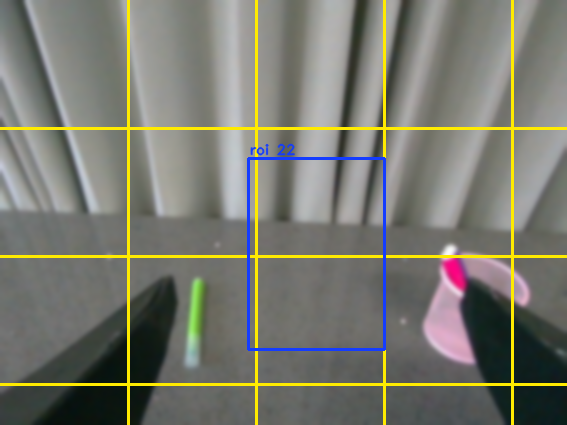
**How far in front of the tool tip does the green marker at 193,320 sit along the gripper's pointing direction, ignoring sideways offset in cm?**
23.4 cm.

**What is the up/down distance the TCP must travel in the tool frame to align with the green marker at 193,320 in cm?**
Down by 25.7 cm.

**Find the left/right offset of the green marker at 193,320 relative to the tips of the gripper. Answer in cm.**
Left by 11.9 cm.

